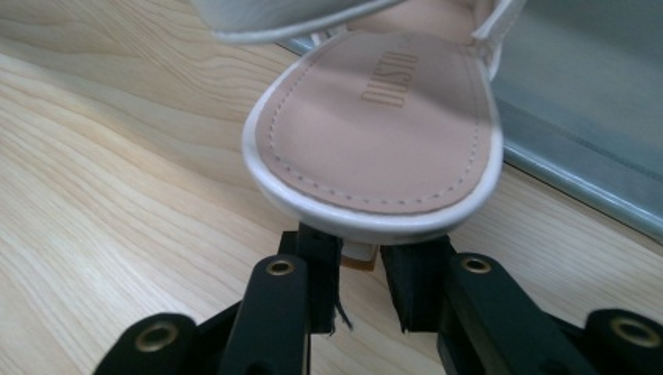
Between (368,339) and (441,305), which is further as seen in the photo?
(368,339)

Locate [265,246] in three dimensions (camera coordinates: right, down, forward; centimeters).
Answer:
(-2.9, 2.6, 15.2)

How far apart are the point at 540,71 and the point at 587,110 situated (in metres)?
0.029

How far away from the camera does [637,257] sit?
0.139 m

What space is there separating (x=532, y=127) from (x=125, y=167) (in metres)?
0.200

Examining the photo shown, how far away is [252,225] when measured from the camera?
0.155 meters

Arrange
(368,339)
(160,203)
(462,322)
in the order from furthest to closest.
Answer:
1. (160,203)
2. (368,339)
3. (462,322)

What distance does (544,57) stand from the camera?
0.174 metres

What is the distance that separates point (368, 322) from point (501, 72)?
5.47 inches

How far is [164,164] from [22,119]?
91mm

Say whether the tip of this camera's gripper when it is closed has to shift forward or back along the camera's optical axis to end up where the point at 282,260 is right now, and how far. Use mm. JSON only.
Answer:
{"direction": "back", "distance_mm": 38}

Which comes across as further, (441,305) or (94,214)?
(94,214)

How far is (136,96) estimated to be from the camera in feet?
0.607

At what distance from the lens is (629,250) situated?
14.1cm

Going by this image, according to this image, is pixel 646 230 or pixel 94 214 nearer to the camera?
pixel 646 230

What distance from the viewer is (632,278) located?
0.449 feet

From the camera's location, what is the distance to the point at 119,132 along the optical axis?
178mm

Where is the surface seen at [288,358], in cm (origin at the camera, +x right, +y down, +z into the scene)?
(-0.6, 2.5, 5.0)

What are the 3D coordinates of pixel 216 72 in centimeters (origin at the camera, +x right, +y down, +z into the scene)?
(-6.3, -6.3, 18.6)

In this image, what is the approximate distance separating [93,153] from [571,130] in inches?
9.33

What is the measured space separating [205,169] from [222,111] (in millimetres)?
33

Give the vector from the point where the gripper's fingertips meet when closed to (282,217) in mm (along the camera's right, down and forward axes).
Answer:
(-31, 8, 44)

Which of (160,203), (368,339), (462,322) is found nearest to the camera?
(462,322)

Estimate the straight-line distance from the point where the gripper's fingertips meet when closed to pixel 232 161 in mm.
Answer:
82

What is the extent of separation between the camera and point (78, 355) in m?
0.142

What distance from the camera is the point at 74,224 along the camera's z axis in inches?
6.37

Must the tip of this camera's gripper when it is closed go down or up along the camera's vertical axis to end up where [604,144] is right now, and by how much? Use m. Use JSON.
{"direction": "up", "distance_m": 0.026}
